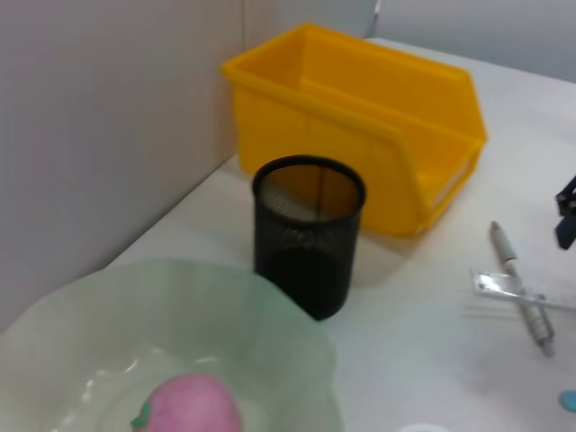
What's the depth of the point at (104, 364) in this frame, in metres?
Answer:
0.38
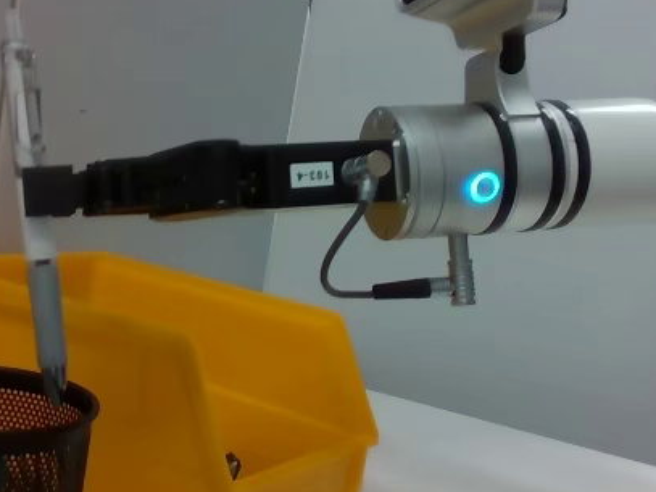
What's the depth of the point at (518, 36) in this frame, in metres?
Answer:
0.43
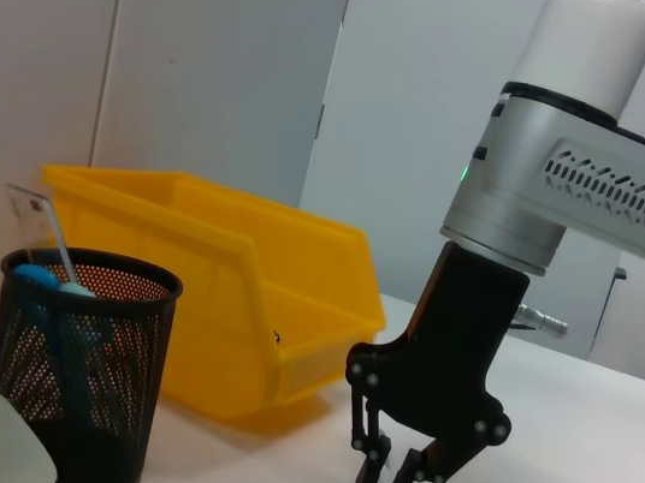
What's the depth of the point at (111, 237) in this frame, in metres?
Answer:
0.48
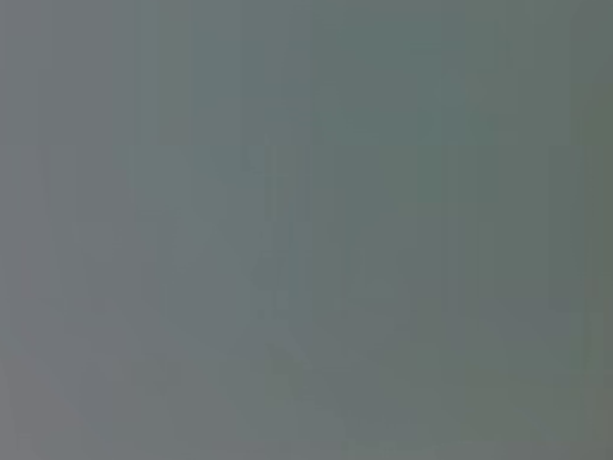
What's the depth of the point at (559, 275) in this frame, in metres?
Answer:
0.34
